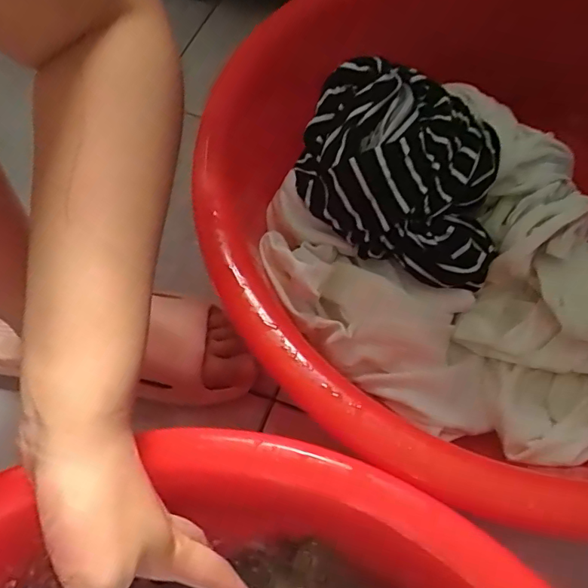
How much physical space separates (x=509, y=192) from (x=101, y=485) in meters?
0.376

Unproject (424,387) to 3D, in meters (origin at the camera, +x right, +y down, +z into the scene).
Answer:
(0.110, 0.079, 0.420)

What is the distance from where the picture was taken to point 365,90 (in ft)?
1.285

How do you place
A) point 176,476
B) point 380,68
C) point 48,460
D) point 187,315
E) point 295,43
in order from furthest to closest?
point 295,43, point 187,315, point 380,68, point 176,476, point 48,460

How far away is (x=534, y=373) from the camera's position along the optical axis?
0.426m

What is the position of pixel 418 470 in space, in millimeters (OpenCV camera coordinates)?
(69, 98, 278)

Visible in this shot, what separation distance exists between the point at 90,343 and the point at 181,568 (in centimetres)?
12.6

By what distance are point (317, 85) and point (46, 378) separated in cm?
57.2

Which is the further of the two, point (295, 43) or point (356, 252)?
point (295, 43)

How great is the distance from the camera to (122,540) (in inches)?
8.33

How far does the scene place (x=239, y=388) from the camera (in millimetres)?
453

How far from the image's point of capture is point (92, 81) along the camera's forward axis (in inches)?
9.27

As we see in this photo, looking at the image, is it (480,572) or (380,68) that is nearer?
(480,572)

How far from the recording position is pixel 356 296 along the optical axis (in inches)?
16.66

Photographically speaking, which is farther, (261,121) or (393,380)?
(261,121)

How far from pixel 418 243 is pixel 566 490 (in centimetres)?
20.2

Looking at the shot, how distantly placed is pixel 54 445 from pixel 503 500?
0.746ft

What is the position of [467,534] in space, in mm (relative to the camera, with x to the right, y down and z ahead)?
(90, 125, 260)

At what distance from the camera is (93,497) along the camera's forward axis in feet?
0.679

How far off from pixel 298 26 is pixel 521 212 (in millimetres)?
356

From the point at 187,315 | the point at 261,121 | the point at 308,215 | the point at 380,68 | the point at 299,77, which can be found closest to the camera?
the point at 380,68

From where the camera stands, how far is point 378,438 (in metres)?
0.288

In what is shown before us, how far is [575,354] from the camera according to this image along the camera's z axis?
0.411 m
